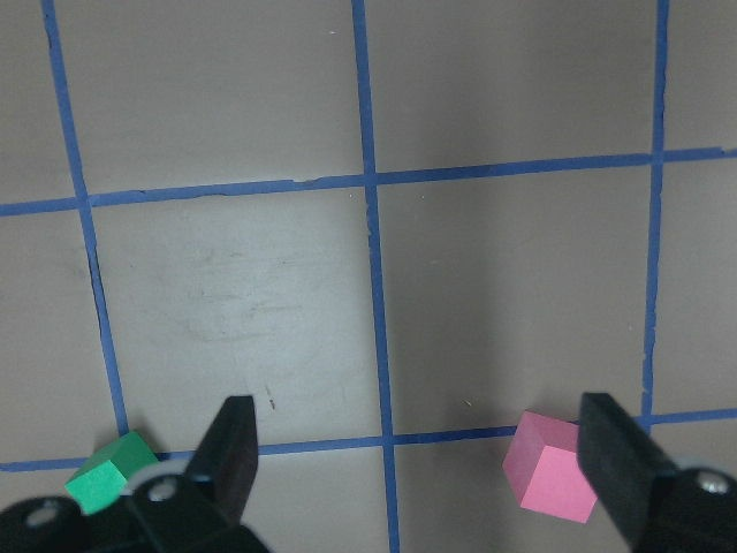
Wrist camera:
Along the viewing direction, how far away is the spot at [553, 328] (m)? 0.479 m
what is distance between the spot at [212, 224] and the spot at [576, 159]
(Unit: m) 0.308 m
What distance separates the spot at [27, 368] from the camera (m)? 0.477 m
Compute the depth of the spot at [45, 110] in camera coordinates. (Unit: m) 0.429 m
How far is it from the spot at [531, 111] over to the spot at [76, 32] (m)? 0.365 m
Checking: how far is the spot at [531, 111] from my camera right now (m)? 0.438 m
